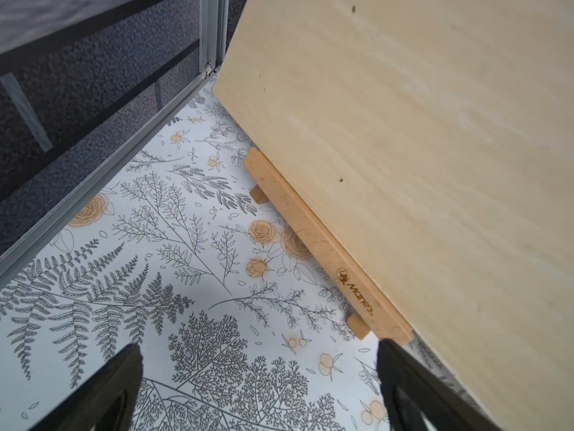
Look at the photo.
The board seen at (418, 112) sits 16.0 centimetres from the gripper's fingertips.
